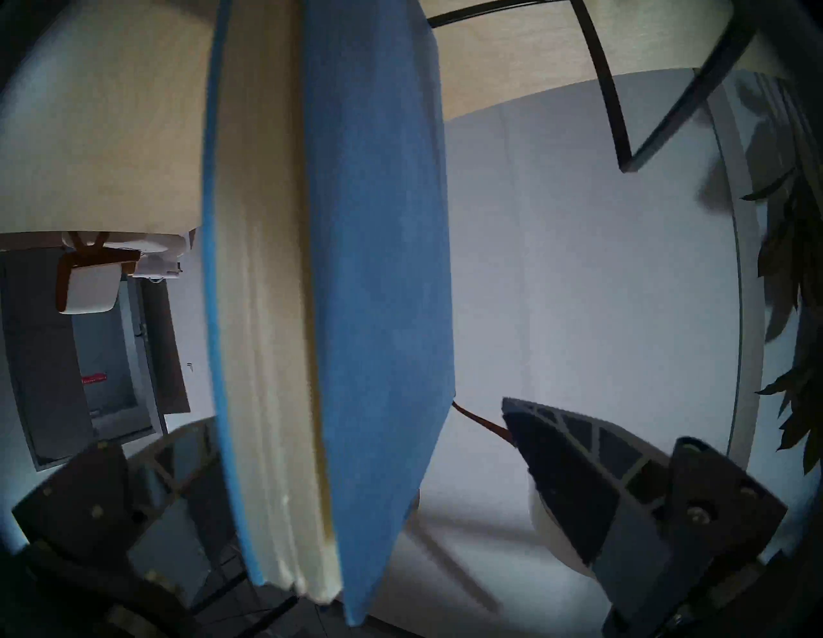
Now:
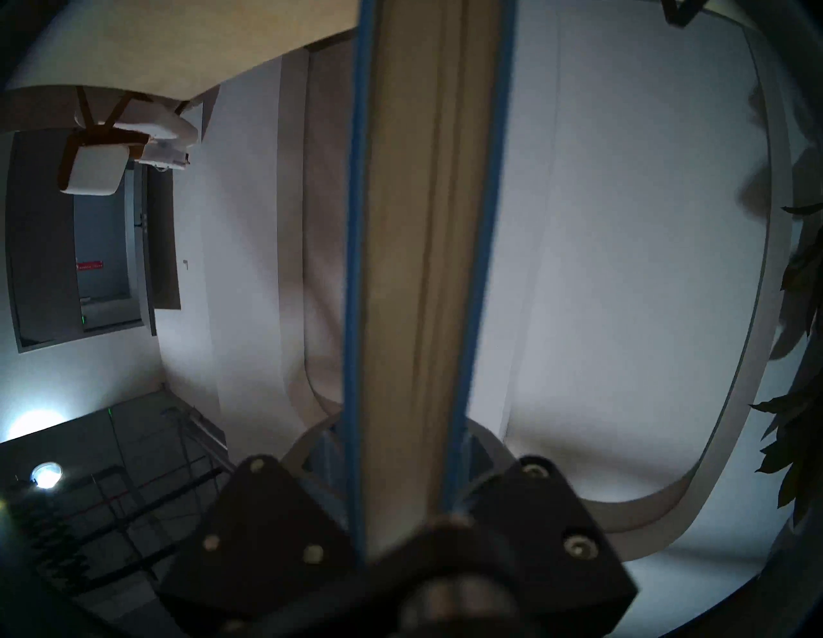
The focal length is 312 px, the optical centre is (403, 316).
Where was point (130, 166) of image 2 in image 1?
[124, 280]
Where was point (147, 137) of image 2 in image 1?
[138, 253]
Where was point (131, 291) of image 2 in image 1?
[138, 399]
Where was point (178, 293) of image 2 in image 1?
[186, 396]
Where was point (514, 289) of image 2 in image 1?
[509, 338]
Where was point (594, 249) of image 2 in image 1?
[574, 284]
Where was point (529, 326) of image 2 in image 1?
[532, 368]
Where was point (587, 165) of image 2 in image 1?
[549, 211]
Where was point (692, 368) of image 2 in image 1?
[697, 371]
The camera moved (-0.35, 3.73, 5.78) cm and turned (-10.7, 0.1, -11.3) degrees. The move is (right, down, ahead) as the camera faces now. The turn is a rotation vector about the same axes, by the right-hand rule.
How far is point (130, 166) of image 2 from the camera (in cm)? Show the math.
In image 1: (124, 280)
Lens distortion: too large to triangulate
Estimated depth: about 363.4 cm
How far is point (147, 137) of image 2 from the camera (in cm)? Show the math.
In image 1: (138, 253)
Lens distortion: too large to triangulate
Estimated depth: about 149.7 cm
